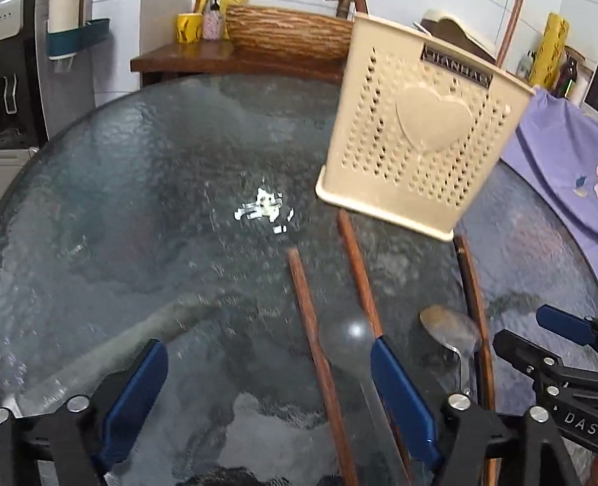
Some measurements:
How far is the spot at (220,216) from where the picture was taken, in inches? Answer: The spot at (220,216) sits about 9.0 inches away.
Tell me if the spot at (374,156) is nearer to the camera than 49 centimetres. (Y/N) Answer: Y
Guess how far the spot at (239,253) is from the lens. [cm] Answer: Around 20.6 centimetres.
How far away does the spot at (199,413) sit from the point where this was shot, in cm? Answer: That's 12.6 centimetres.
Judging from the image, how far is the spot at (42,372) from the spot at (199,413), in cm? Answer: About 9.3 centimetres apart.
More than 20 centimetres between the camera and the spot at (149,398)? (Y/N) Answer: N
